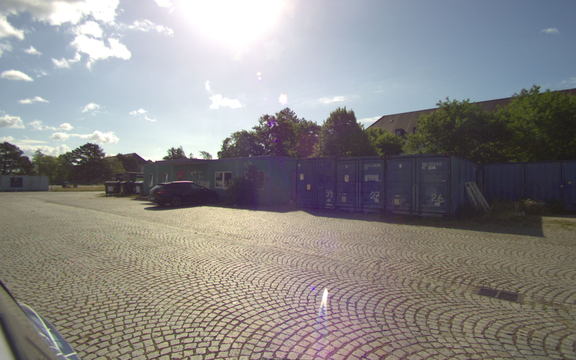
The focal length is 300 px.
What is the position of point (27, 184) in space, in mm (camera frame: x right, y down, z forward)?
(-42572, 943, 49715)

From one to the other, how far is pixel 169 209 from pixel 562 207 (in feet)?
65.8

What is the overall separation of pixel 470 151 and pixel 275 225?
81.2 feet

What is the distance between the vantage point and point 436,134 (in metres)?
28.6

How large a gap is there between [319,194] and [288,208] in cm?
272

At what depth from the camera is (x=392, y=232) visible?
908cm

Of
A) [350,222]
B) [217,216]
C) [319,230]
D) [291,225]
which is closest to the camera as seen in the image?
[319,230]

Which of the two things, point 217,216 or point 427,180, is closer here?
point 427,180

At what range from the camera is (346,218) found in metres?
12.4

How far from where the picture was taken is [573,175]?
1450 cm

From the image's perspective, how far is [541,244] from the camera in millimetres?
7341

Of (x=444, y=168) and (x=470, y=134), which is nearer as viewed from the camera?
(x=444, y=168)

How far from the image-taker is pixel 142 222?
38.5 feet

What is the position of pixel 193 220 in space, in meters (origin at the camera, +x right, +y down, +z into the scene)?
(-3.63, 1.62, 12.08)

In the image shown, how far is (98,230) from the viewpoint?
9164mm

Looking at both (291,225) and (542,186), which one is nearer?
(291,225)

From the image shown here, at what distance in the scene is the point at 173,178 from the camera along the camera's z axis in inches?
976

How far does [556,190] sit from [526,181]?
1.20 m

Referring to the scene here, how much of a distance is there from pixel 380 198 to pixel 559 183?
31.1ft

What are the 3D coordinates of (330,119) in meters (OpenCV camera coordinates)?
(7.05, -8.61, 44.87)

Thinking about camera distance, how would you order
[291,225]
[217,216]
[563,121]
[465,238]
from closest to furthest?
[465,238], [291,225], [217,216], [563,121]

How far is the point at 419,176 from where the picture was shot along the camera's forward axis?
12337 millimetres

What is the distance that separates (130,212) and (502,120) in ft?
96.3
